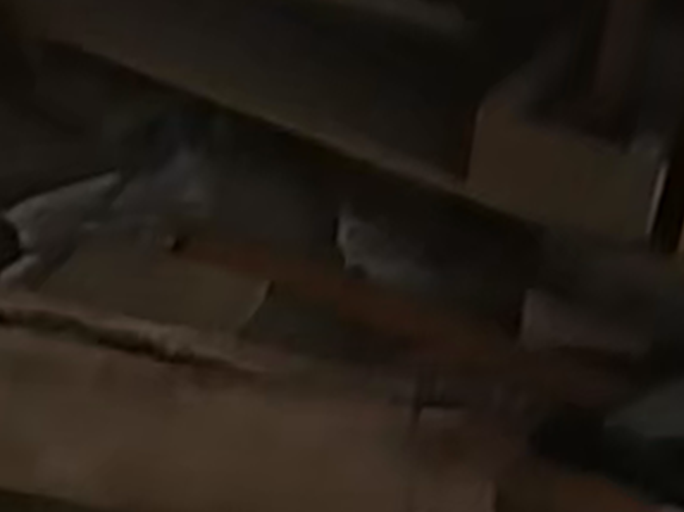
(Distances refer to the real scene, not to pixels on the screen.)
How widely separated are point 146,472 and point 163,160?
1.492ft

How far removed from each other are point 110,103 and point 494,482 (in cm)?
53.8

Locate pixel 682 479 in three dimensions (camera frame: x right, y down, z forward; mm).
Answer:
(220, 145, 1059)

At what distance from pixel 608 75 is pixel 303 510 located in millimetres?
506

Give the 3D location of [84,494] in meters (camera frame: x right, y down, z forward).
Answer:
(-0.157, 0.145, 0.981)

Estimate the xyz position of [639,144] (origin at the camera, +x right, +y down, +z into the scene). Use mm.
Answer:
(230, -87, 1260)

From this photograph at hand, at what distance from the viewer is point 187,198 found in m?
1.339

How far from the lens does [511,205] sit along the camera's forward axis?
1309mm

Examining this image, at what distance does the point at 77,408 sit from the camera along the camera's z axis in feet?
3.306

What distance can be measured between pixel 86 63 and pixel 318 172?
24.7 cm

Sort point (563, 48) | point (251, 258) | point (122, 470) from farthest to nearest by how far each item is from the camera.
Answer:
point (563, 48)
point (251, 258)
point (122, 470)

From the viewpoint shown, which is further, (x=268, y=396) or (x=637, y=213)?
(x=637, y=213)

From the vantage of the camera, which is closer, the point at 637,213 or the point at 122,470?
the point at 122,470

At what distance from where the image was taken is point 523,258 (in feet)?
4.189

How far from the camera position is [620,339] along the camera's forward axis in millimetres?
1208

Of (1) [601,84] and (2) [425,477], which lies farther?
(1) [601,84]

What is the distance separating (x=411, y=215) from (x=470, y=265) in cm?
6.2

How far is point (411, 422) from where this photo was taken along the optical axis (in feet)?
3.521

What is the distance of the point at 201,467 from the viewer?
1018mm

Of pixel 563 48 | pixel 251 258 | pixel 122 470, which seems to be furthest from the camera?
pixel 563 48

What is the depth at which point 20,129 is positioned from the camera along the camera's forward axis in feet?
4.592

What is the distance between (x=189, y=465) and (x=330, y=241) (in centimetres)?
29.8

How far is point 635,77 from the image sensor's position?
130.1cm
